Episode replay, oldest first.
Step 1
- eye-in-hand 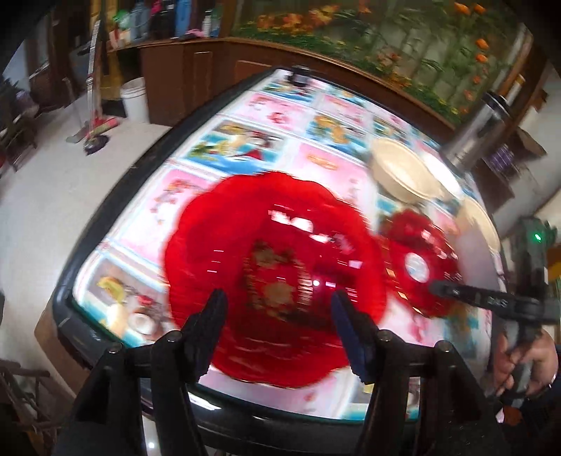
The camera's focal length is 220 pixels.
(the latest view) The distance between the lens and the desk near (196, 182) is 260 mm.
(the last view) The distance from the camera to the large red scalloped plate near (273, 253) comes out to 230 mm.
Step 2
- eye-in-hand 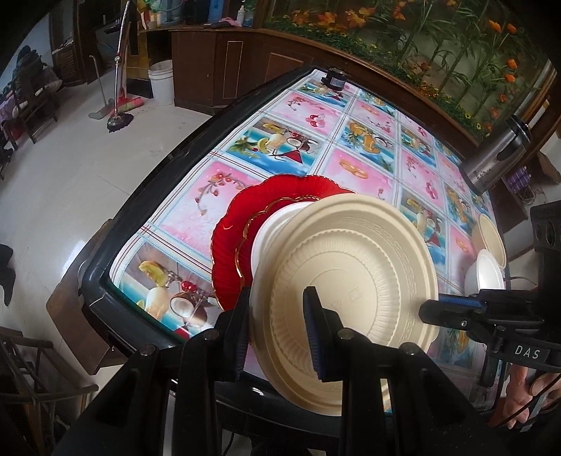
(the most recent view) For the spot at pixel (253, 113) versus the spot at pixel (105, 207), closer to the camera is the spot at pixel (253, 113).
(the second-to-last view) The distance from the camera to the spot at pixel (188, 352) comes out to 66 mm.
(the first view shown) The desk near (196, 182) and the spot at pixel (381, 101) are 1330 mm apart.
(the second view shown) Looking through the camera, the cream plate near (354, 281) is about 161 mm away.
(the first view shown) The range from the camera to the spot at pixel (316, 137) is 367 mm.
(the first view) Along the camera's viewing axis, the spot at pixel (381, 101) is 1046 mm out.
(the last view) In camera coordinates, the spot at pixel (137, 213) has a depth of 228 mm.
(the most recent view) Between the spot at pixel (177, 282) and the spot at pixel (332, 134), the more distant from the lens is the spot at pixel (332, 134).
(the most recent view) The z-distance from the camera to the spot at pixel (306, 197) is 253 mm.
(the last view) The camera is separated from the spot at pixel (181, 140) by 1283 mm.
